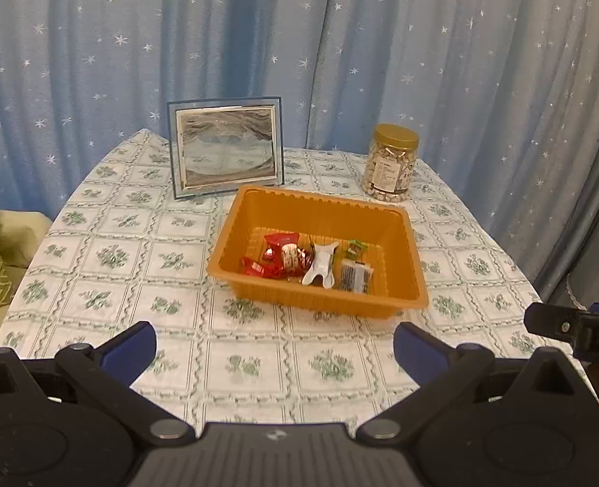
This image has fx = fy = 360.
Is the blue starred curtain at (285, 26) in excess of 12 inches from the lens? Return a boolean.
true
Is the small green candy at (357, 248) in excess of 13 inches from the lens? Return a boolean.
true
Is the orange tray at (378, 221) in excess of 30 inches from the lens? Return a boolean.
false
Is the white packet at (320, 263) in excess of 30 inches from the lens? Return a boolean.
false
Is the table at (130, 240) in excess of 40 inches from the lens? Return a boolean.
false
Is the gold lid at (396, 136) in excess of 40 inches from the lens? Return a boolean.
false
